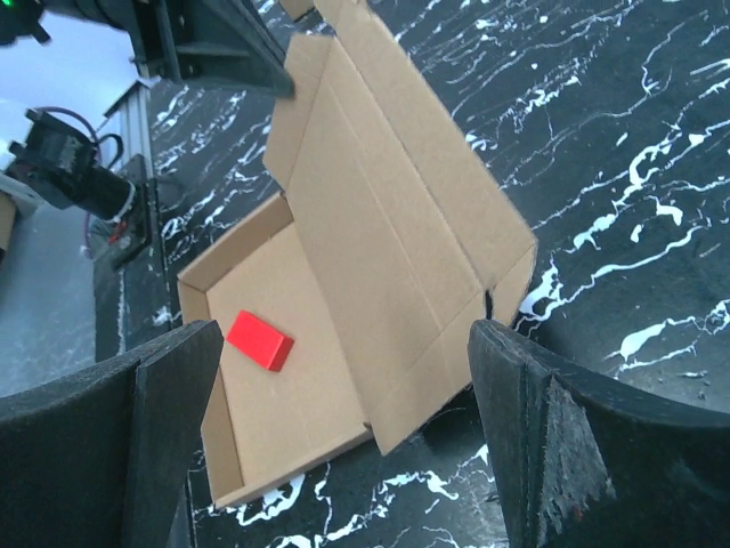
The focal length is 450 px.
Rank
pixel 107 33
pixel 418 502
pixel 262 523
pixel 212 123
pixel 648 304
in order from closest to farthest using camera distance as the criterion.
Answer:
1. pixel 648 304
2. pixel 418 502
3. pixel 262 523
4. pixel 212 123
5. pixel 107 33

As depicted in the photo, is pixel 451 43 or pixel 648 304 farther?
pixel 451 43

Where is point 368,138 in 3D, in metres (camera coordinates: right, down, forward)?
(0.002, -0.076, 0.244)

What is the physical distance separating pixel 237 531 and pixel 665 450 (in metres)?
0.338

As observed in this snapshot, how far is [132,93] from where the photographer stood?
79.9 cm

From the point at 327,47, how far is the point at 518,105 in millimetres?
155

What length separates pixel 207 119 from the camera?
60.4 centimetres

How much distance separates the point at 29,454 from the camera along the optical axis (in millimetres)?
65

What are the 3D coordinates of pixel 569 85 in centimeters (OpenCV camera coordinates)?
(14.9, -14.1, 32.4)

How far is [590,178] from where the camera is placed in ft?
0.945

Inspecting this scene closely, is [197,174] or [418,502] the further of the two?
[197,174]

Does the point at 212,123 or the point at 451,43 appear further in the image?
the point at 212,123

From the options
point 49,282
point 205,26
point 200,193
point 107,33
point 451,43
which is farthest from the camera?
point 107,33

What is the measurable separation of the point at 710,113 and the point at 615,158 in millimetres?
54

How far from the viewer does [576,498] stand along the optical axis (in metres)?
0.080

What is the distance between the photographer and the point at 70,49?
0.724 meters

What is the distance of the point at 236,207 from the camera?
0.484 meters

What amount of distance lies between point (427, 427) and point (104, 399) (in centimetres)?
22.7

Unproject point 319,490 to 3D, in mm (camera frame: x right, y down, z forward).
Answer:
(-31, 143, 302)

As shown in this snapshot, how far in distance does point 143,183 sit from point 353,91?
479mm

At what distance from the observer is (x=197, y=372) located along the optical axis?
12.7 centimetres

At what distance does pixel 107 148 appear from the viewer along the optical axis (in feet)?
2.490

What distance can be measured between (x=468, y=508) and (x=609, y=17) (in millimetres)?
354
